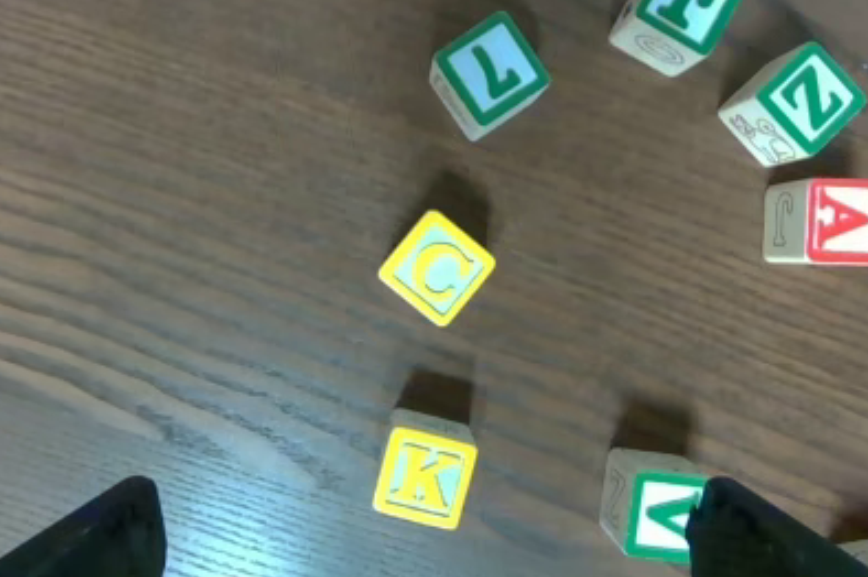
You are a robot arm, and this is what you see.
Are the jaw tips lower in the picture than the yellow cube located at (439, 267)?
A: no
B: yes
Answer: B
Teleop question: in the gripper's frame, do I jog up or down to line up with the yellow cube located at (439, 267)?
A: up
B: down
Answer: B
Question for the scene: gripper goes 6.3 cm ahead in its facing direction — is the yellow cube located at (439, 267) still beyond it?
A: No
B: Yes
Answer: B
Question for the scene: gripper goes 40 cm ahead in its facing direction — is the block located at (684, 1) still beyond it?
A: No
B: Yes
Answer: A
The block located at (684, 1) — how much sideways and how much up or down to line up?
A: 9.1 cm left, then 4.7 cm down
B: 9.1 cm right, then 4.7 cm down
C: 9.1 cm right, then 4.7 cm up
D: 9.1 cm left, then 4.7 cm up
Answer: C
